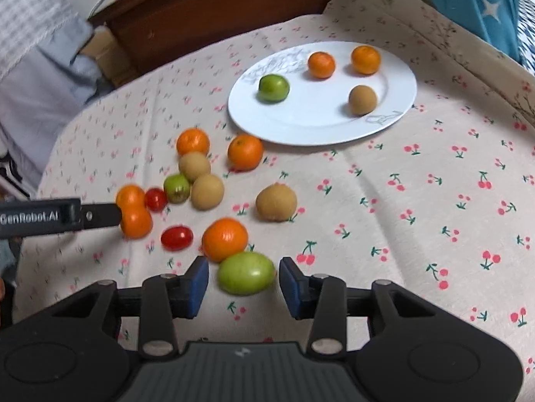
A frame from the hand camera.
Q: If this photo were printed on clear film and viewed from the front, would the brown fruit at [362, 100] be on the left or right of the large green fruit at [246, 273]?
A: Right.
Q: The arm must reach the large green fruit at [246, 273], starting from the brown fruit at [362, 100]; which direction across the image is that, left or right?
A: Left.
